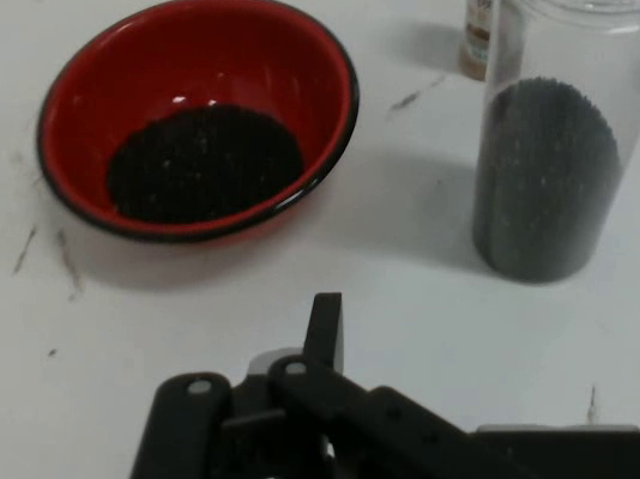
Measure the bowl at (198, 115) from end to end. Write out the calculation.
Physical span ≈ 15.4 cm
Opposite edges: (41, 170), (353, 66)
Apparent span = √((353 − 41)² + (170 − 66)²) = 329 px
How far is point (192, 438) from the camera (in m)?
0.113
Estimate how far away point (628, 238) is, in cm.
37.3
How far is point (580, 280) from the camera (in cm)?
36.1
